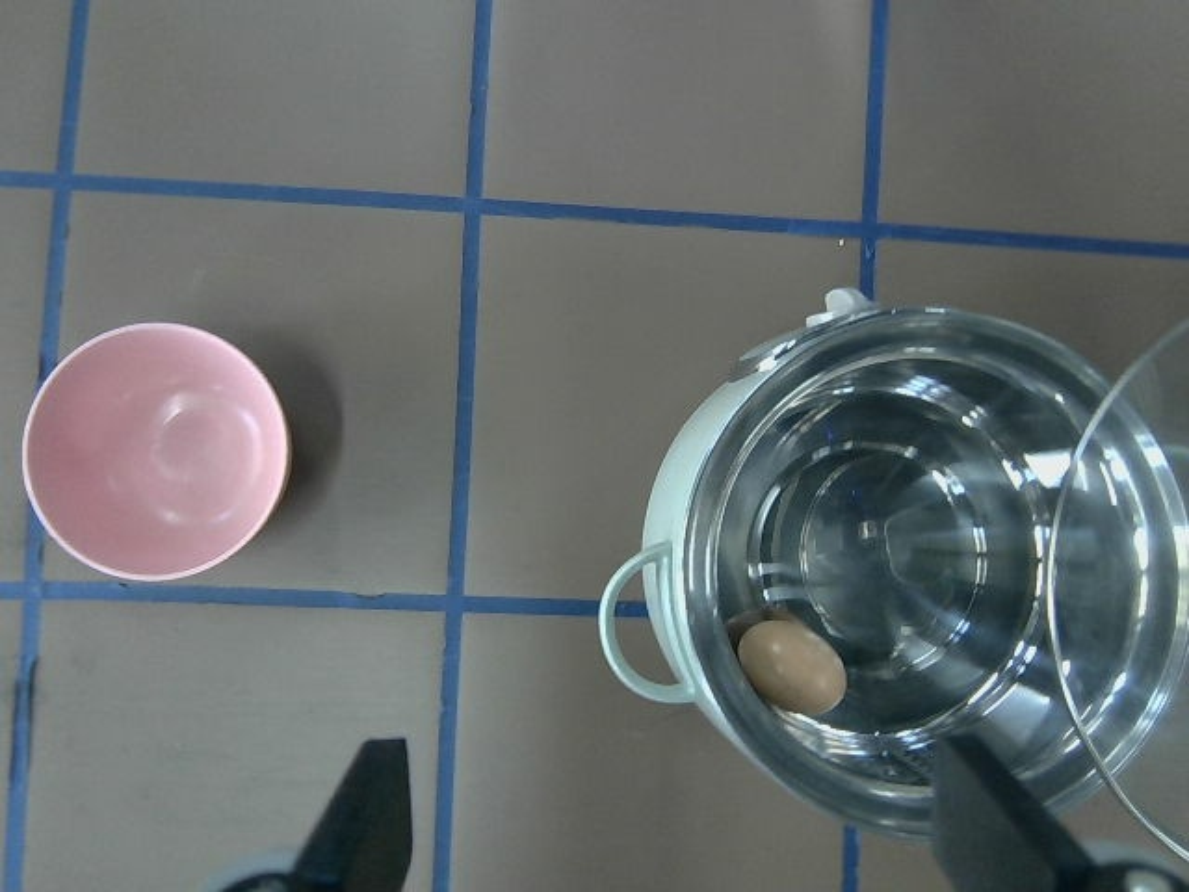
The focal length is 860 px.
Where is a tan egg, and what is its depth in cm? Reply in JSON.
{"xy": [794, 669], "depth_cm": 43.7}
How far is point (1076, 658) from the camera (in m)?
0.418
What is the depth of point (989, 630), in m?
0.470
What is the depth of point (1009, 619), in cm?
46.4
